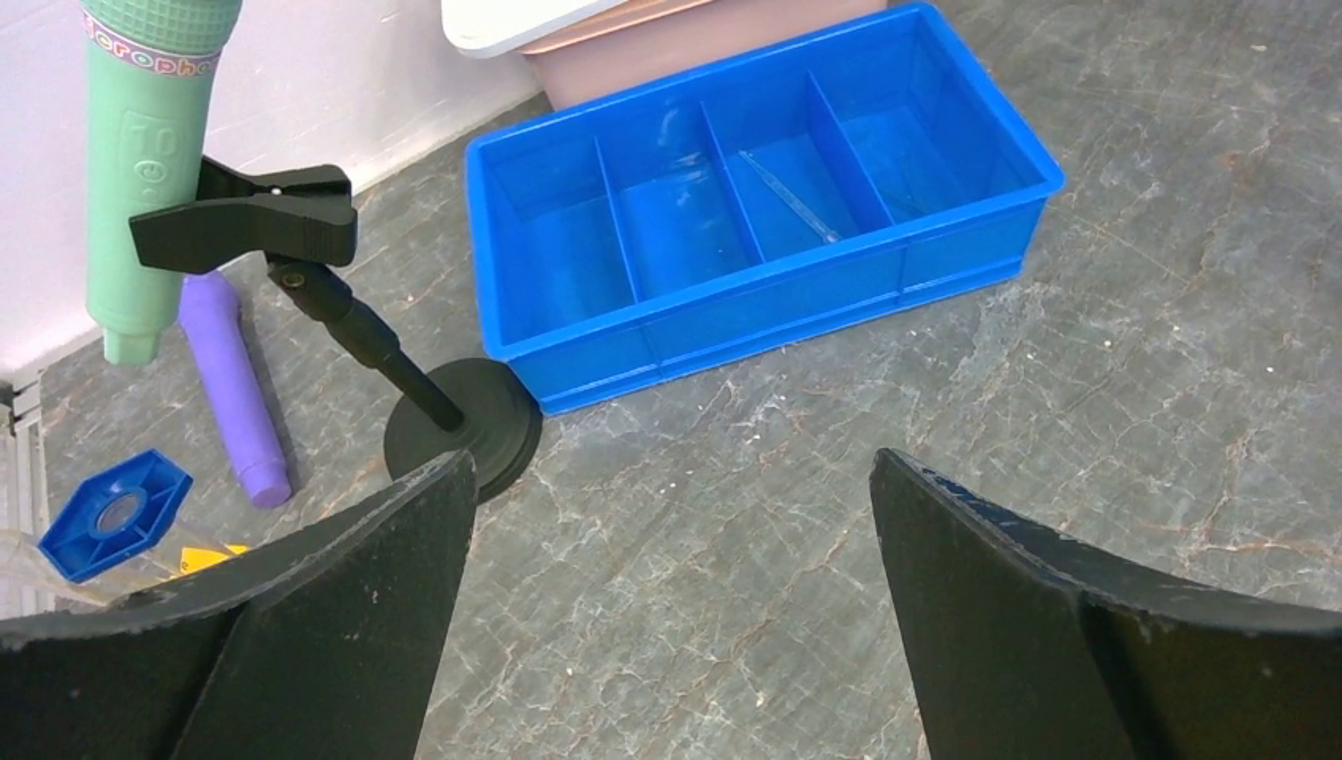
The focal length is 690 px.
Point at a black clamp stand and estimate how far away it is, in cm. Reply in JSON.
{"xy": [287, 214], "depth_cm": 27.9}
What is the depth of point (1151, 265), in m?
0.44
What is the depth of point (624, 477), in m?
0.43
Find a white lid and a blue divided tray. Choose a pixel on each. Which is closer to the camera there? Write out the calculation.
White lid: pixel (481, 38), depth ~ 44.8 cm
Blue divided tray: pixel (803, 189), depth ~ 51.7 cm
Comparison: 44.8 < 51.7
Closer: white lid
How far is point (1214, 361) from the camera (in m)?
0.40
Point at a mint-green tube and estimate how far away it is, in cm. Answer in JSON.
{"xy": [155, 38], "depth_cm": 21.3}
